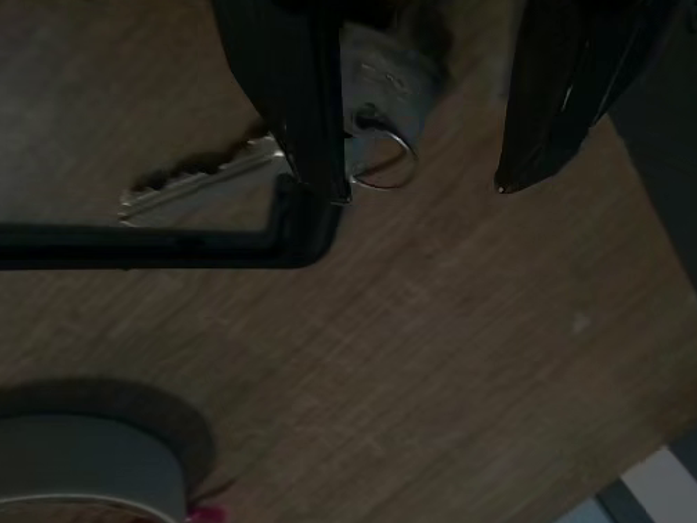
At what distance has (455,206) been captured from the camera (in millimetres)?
155

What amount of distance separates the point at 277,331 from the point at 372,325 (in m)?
0.031

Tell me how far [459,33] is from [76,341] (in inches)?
4.71

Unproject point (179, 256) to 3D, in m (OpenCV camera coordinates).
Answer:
(-0.040, -0.001, 0.132)

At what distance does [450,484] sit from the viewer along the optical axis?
26.1 centimetres

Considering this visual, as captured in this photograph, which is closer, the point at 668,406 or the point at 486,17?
the point at 486,17

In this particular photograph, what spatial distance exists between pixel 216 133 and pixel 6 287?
0.192ft

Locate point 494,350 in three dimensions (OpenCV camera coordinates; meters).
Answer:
(0.056, 0.034, 0.206)

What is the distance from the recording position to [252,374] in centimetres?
17.0

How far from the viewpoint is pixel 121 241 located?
127 millimetres

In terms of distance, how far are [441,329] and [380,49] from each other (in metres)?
0.104

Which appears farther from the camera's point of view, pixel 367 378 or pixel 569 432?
pixel 569 432

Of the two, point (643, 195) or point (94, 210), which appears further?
point (643, 195)

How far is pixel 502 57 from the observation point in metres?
0.131

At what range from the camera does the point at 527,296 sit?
0.193 meters

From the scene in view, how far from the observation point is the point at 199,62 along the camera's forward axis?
0.108 meters

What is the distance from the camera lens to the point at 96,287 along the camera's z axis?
0.433 feet

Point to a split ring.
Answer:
(387, 165)
